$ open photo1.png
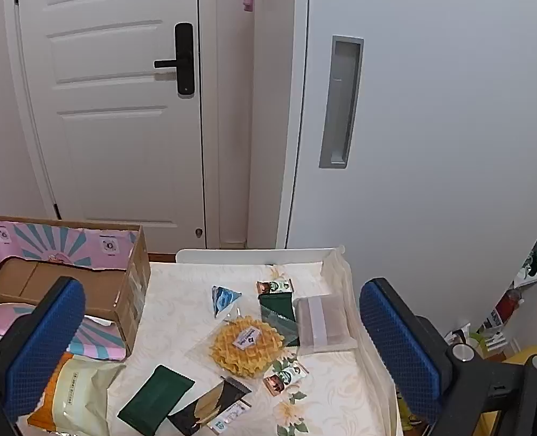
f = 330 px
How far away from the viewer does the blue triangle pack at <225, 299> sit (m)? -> 0.484 m.
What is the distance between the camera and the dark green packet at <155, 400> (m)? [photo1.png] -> 0.341 m.
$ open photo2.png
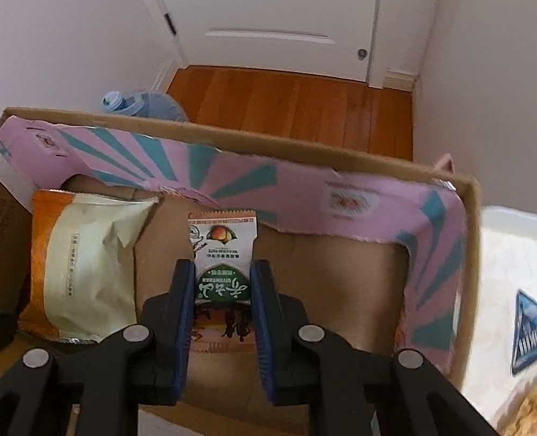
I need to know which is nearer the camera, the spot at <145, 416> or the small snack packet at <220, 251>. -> The small snack packet at <220, 251>.
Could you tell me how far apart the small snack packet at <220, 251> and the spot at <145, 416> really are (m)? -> 0.113 m.
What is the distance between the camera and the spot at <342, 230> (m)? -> 0.208 m.
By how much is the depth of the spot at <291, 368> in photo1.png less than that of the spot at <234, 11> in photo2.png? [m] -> 0.569 m.
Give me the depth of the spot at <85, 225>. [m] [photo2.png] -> 0.196 m.
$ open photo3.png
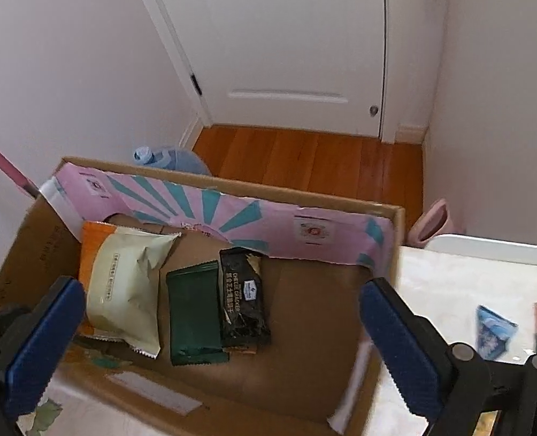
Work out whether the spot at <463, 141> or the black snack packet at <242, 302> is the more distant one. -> The spot at <463, 141>.
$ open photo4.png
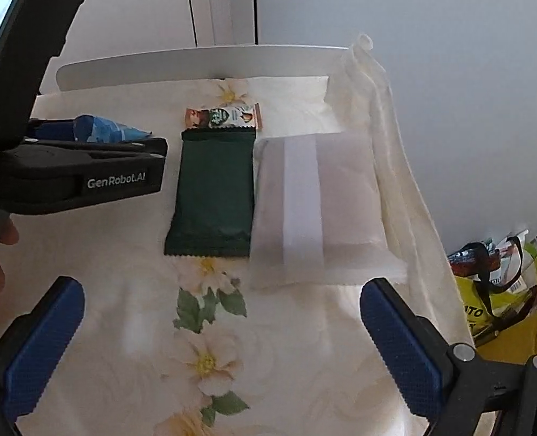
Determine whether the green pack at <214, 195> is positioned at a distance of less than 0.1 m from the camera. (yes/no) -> No.
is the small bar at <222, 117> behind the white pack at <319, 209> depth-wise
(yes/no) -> Yes.
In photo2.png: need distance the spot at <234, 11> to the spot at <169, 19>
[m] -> 0.270 m.
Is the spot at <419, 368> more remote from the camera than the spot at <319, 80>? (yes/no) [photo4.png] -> No.
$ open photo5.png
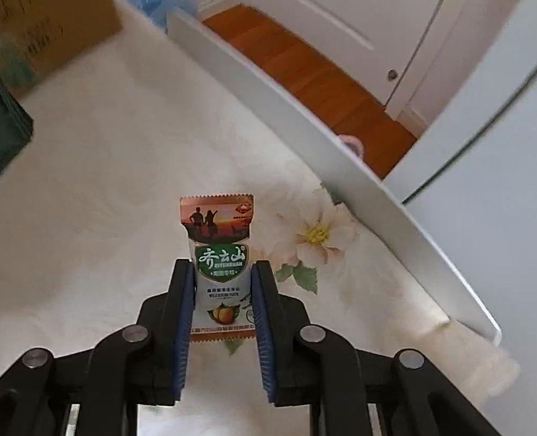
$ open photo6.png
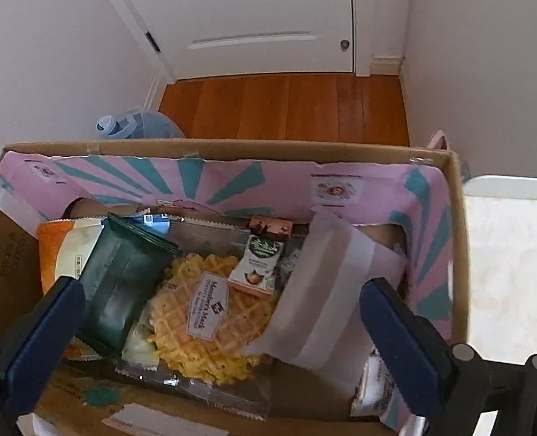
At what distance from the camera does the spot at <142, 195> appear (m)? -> 0.233 m.
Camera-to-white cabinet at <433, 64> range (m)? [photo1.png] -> 0.415 m.
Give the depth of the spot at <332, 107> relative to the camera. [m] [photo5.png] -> 1.116 m.
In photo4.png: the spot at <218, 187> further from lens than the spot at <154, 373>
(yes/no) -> Yes.
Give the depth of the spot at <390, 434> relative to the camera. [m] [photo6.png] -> 0.154 m.
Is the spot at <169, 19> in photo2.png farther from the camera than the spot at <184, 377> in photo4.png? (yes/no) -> Yes.
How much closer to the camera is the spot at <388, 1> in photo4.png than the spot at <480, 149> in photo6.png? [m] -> 0.264 m.
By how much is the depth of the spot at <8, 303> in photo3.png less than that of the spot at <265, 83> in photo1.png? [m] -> 0.446 m.
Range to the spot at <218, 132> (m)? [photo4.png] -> 0.223 m.
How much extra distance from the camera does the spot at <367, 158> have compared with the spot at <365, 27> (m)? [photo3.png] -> 0.384 m.
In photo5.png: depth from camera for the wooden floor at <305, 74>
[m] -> 1.154 m.
